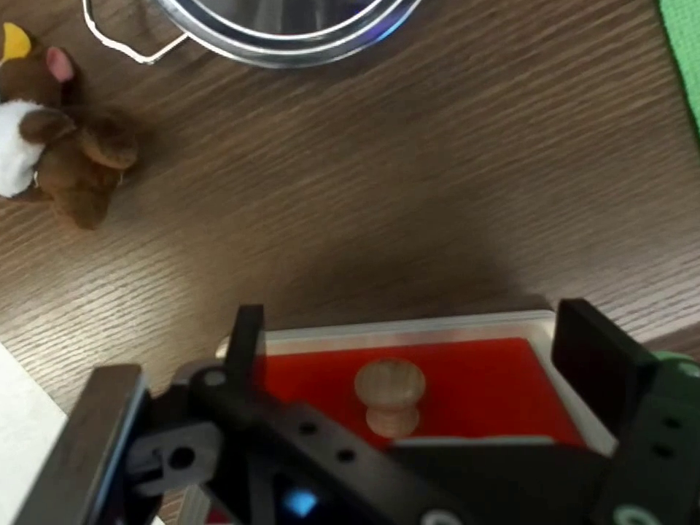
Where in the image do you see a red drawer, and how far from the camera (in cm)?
(482, 394), 18.6 cm

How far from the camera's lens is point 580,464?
0.09 meters

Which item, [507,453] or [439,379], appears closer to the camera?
[507,453]

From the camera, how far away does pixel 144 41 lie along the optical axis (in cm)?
19.1

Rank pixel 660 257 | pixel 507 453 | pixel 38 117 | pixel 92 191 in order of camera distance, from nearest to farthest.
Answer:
pixel 507 453, pixel 38 117, pixel 92 191, pixel 660 257

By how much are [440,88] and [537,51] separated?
0.112ft

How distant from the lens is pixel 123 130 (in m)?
0.18

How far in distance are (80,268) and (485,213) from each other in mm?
176

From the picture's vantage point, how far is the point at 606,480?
3.04 inches

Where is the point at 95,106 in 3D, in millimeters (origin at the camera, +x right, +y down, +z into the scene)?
(-98, -60, 201)

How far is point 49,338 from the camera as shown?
9.84 inches

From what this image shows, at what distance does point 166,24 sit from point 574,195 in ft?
0.54

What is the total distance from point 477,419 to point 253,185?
0.12m

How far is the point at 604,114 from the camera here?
0.20 meters

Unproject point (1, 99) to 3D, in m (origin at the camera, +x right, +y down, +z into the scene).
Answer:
(-0.116, -0.054, 0.173)

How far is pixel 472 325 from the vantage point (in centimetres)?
22.6

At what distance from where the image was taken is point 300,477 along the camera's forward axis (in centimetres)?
8.4

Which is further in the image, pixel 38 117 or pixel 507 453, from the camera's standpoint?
pixel 38 117
